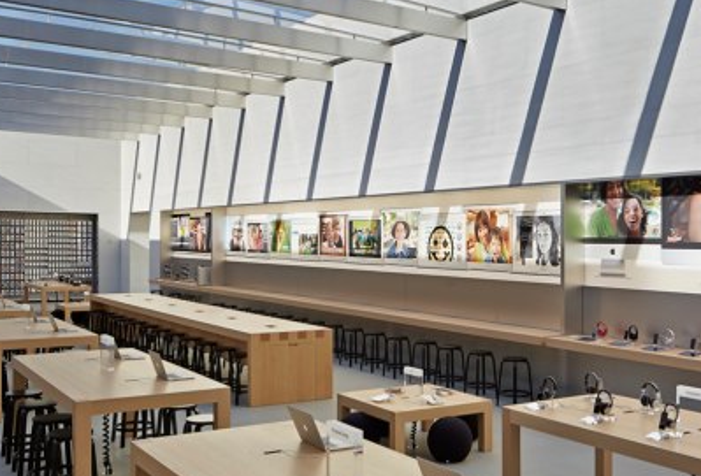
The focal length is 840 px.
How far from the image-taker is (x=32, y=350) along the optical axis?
28.6 feet

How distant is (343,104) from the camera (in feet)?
41.2

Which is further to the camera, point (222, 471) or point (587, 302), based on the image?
point (587, 302)

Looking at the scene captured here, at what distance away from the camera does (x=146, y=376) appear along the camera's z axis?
6.28m

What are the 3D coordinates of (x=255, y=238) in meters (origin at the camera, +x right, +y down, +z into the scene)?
(-1.75, 0.00, 16.08)

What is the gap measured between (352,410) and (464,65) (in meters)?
4.81

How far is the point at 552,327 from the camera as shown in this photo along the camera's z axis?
9078mm

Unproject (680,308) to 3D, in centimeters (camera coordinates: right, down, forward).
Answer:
(306, 65, 750)

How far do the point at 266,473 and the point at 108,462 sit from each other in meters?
3.57

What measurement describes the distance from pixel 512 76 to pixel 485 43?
68 cm

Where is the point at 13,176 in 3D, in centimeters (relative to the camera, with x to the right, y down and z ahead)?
(-836, -155, 2214)

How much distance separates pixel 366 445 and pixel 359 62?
29.7 feet

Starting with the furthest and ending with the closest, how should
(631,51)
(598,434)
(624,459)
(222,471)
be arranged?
(631,51), (624,459), (598,434), (222,471)

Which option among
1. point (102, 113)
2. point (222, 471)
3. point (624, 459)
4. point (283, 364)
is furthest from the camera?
point (102, 113)

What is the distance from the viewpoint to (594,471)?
566 centimetres

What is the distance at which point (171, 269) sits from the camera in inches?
771

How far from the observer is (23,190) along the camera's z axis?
2222 cm

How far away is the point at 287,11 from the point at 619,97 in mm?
4593

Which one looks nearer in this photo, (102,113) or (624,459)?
(624,459)

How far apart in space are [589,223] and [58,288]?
12.7 m

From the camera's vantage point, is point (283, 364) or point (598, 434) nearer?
point (598, 434)

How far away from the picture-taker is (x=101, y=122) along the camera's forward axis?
18282 millimetres

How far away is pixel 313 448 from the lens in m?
3.80
